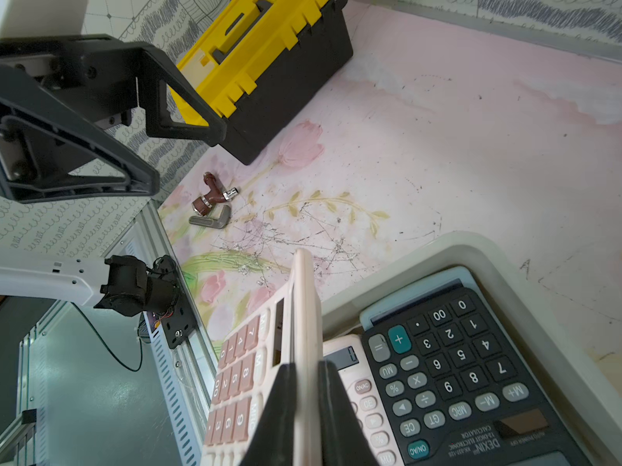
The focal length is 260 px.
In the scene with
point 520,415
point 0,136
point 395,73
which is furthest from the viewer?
point 395,73

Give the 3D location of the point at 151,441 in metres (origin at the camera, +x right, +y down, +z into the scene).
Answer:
(-0.288, 0.349, 0.469)

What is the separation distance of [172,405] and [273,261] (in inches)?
11.95

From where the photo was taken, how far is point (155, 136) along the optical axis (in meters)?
0.229

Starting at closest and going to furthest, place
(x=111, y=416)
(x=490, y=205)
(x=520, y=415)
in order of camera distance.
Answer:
(x=520, y=415) → (x=490, y=205) → (x=111, y=416)

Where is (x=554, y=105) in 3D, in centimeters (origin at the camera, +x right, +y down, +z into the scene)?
(33.2, -16.3, 36.2)

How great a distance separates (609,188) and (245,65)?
1.719 feet

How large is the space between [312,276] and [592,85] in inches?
18.89

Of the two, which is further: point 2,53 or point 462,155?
point 462,155

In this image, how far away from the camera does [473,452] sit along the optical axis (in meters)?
0.206

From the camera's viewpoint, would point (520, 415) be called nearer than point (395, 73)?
Yes

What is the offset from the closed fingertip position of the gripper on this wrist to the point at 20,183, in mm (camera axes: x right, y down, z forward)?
(-157, -74, 42)

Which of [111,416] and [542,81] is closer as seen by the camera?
[542,81]

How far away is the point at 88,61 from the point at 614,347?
503 mm

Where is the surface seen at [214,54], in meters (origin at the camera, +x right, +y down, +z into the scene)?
(-0.174, -0.301, 0.461)

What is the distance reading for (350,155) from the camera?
1.581ft

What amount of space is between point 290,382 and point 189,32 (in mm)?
705

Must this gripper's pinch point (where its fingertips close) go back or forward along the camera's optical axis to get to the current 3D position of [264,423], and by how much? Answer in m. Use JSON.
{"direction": "back", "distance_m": 0.029}

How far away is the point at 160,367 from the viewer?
51.4 cm

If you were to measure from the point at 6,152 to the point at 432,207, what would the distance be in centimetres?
42.4

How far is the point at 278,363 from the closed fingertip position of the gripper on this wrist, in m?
0.041

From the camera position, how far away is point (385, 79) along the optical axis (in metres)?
0.502

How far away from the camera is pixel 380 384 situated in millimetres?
253

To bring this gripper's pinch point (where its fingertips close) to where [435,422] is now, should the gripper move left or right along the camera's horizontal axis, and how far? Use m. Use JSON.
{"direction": "right", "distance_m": 0.105}

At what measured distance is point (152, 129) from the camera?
22.6 centimetres

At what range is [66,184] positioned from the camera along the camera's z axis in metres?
0.145

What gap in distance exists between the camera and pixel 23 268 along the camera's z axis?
0.364 m
